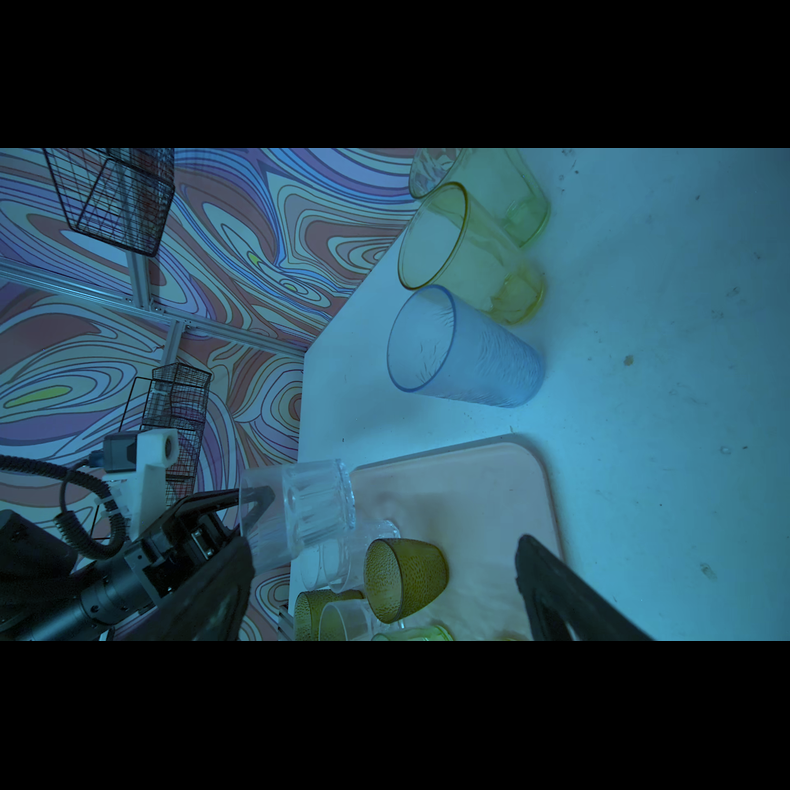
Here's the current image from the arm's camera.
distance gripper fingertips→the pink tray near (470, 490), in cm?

25

